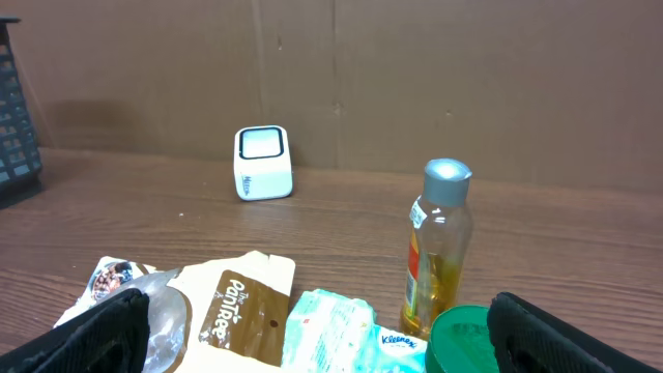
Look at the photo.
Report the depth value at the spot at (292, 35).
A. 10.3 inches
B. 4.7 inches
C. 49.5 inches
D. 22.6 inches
D. 22.6 inches
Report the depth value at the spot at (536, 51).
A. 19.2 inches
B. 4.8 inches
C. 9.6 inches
A. 19.2 inches
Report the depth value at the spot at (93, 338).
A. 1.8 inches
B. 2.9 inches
B. 2.9 inches
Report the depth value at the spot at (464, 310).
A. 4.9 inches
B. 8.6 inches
B. 8.6 inches
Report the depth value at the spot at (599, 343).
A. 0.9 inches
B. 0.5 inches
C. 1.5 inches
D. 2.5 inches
D. 2.5 inches
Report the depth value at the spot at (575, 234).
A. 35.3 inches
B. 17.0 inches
B. 17.0 inches
